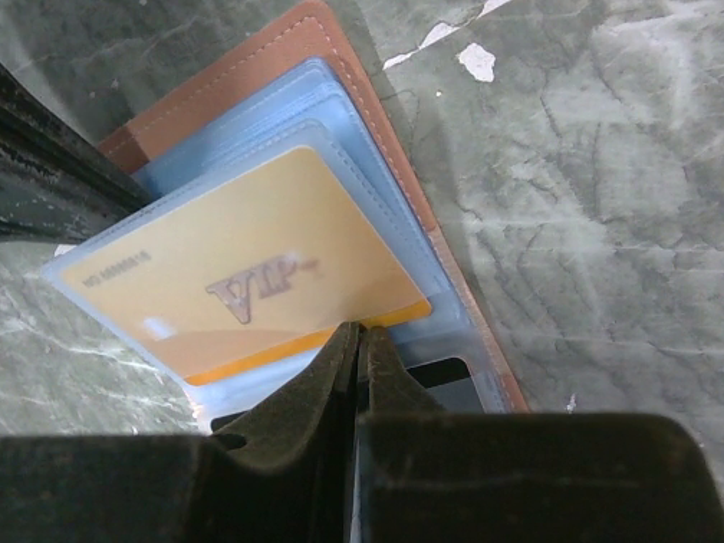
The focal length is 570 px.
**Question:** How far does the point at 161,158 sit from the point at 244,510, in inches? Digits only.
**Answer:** 5.0

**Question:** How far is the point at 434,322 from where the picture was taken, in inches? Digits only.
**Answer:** 5.5

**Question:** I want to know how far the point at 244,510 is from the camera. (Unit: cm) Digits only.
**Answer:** 4.2

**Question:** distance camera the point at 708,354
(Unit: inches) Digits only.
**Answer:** 4.9

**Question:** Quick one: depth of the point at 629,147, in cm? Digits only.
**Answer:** 11.5

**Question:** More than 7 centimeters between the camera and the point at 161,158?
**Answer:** Yes

